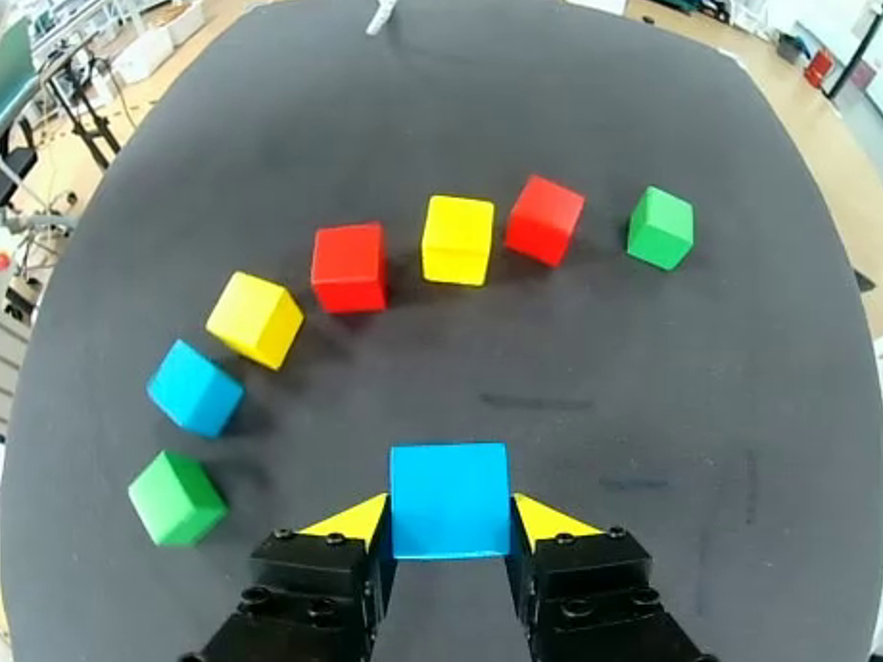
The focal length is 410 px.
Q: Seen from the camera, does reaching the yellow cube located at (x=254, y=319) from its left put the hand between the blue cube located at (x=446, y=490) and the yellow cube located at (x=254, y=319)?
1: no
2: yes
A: 1
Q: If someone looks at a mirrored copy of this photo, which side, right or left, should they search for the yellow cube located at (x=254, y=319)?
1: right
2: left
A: 1
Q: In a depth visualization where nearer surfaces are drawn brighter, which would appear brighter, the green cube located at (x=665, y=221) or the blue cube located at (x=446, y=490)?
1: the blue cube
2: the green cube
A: 1
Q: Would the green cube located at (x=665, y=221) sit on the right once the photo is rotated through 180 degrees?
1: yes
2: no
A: 2
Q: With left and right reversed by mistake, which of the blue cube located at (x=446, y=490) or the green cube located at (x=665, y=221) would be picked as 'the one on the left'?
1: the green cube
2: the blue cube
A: 1
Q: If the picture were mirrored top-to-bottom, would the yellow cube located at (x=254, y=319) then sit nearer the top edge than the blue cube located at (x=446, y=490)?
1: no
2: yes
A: 1
